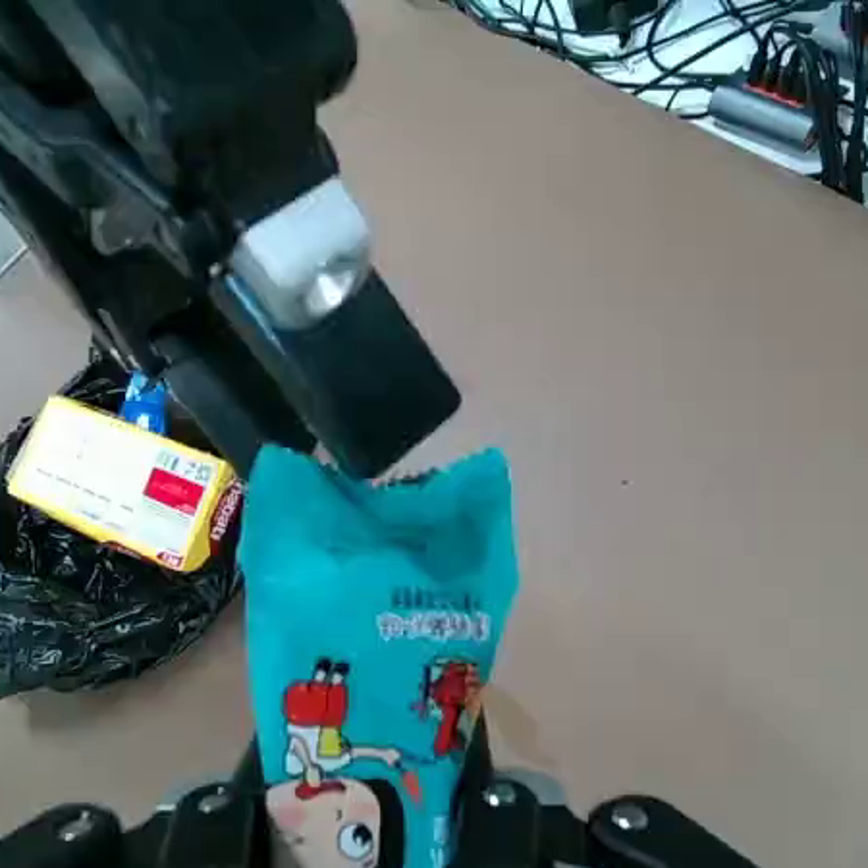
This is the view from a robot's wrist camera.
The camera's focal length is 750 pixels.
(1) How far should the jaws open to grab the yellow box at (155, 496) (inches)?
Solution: Close to 3.8 in.
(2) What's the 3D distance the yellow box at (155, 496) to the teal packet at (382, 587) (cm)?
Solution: That's roughly 52.6 cm.
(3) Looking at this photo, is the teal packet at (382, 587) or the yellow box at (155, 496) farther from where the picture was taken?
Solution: The yellow box is further away.
